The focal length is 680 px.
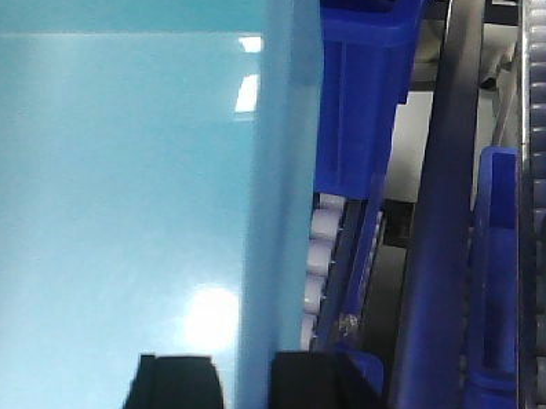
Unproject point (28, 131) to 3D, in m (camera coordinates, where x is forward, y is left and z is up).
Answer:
(0.229, 0.083, 0.025)

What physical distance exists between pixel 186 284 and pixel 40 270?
48 mm

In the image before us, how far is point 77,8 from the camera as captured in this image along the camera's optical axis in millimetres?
242

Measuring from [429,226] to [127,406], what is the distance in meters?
0.456

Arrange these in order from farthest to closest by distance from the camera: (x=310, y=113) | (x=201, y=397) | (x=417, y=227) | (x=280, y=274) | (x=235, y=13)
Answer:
(x=417, y=227) > (x=235, y=13) > (x=310, y=113) > (x=280, y=274) > (x=201, y=397)

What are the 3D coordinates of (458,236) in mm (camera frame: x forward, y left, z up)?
(526, -139, -24)

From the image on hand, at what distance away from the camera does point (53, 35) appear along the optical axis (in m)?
0.245

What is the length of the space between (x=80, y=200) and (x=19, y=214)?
2.0 centimetres

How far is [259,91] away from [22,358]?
0.147m

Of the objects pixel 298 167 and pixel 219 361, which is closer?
pixel 298 167

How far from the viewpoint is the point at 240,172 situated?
233 mm

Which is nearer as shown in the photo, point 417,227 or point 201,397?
point 201,397

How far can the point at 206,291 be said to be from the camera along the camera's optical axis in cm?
22.4

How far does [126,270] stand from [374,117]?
1.017 feet

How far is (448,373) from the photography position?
443 millimetres

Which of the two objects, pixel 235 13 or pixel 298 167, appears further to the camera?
pixel 235 13

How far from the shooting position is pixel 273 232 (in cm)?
12.9

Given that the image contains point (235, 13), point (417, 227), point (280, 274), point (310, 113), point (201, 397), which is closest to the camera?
point (201, 397)

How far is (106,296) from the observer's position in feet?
0.734

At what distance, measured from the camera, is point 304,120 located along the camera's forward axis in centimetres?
17.1

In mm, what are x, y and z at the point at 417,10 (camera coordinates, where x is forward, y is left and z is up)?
(445, -91, 124)

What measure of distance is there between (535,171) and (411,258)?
0.170m

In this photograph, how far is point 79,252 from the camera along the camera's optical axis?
0.737 ft
